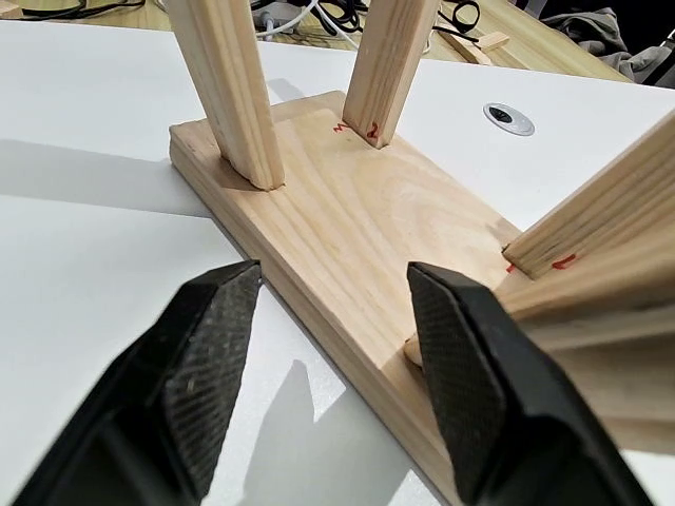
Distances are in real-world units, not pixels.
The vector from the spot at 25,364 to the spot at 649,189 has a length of 10.3 inches.
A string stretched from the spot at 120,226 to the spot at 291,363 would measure 4.5 inches.
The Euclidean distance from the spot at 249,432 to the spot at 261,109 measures 5.4 inches.
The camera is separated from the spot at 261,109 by 5.5 inches.
